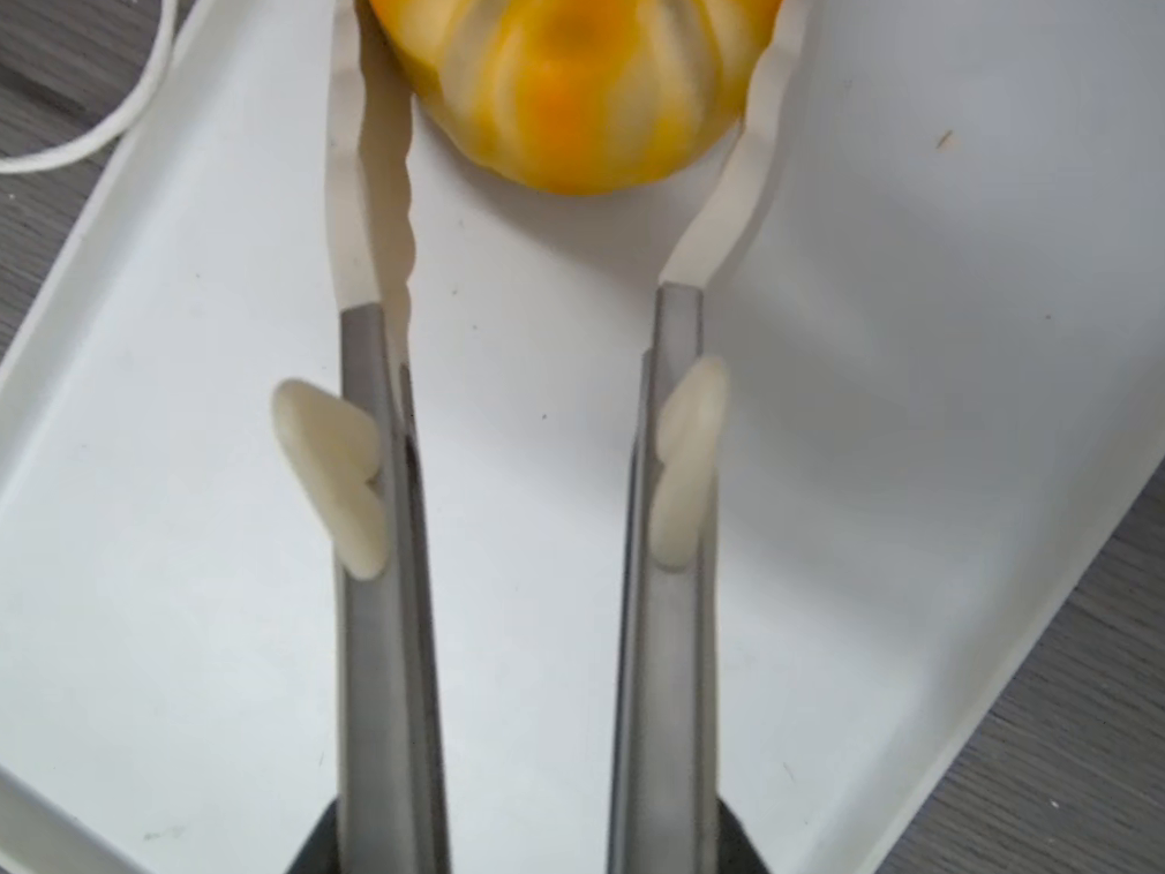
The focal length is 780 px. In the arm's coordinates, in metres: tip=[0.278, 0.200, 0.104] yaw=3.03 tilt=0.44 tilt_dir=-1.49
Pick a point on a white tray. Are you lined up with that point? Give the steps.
White tray: pixel (994, 300)
Where the gripper would land: (552, 605)
Error right in the picture ≈ 0.099 m
Error up in the picture ≈ 0.066 m
Picture right, in the arm's axes = (cos(yaw), sin(yaw)) = (cos(3.03), sin(3.03)) = (-0.994, 0.111)
Picture up, in the arm's axes = (-sin(yaw), cos(yaw)) = (-0.111, -0.994)
Move = error right × picture right + error up × picture up = 0.099 × (-0.994, 0.111) + 0.066 × (-0.111, -0.994) = (-0.106, -0.055) m
Goal = tip + move = (0.278, 0.200) + (-0.106, -0.055) = (0.172, 0.145) m
Distance to move = √((-0.106)² + (-0.055)²) = 0.119 m
Lined up (within 0.02 m)? 0.119 ≥ 0.02, so no
